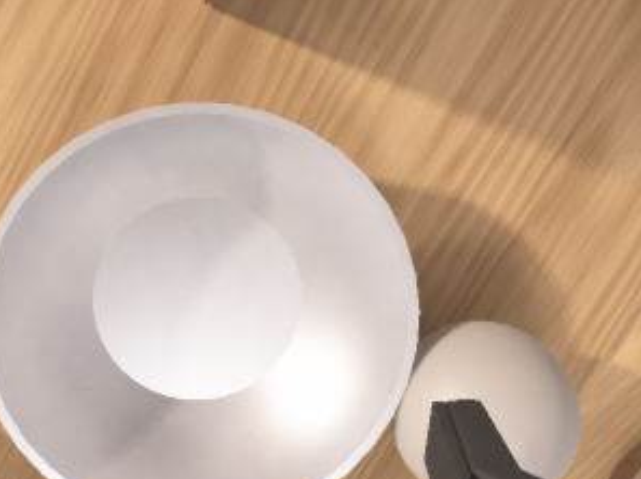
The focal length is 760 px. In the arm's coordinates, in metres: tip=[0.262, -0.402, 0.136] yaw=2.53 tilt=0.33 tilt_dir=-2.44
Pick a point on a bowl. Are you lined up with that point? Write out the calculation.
Bowl: at (197, 316)
Going straight down, the gripper lands at: (186, 289)
Offset right in the picture ≈ 0.004 m
Offset up in the picture ≈ -0.009 m
Picture right, in the arm's axes = (cos(yaw), sin(yaw)) = (cos(2.53), sin(2.53)) = (-0.819, 0.574)
Picture up, in the arm's axes = (-sin(yaw), cos(yaw)) = (-0.574, -0.819)
Move = offset right × picture right + offset up × picture up = 0.004 × (-0.819, 0.574) + (-0.009) × (-0.574, -0.819) = (0.002, 0.010) m
New position = tip + move = (0.262, -0.402) + (0.002, 0.010) = (0.264, -0.392) m
Length of the move = √(0.002² + 0.010²) = 0.010 m
Lined up (within 0.02 m)? 0.010 < 0.02, so yes
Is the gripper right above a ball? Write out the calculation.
Ball: at (506, 389)
Going straight down, the gripper lands at: (186, 289)
Offset right in the picture ≈ 0.088 m
Offset up in the picture ≈ -0.019 m
Picture right, in the arm's axes = (cos(yaw), sin(yaw)) = (cos(2.53), sin(2.53)) = (-0.819, 0.574)
Picture up, in the arm's axes = (-sin(yaw), cos(yaw)) = (-0.574, -0.819)
Move = offset right × picture right + offset up × picture up = 0.088 × (-0.819, 0.574) + (-0.019) × (-0.574, -0.819) = (-0.061, 0.066) m
New position = tip + move = (0.262, -0.402) + (-0.061, 0.066) = (0.201, -0.336) m
Length of the move = √((-0.061)² + 0.066²) = 0.090 m
Lined up (within 0.02 m)? 0.090 ≥ 0.02, so no
